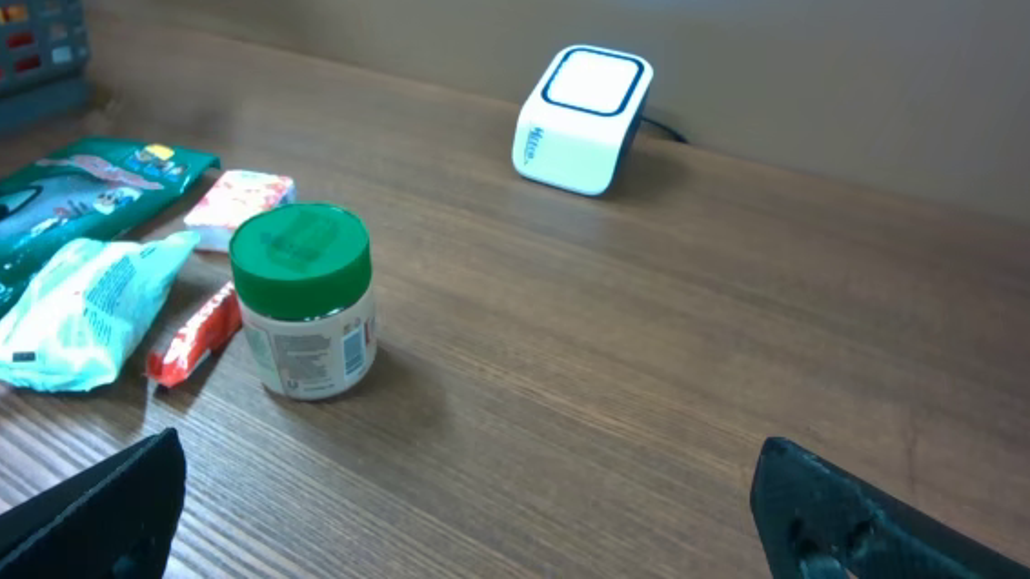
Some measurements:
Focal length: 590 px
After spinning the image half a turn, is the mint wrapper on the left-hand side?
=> no
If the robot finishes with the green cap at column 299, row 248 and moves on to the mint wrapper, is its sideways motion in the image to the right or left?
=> left
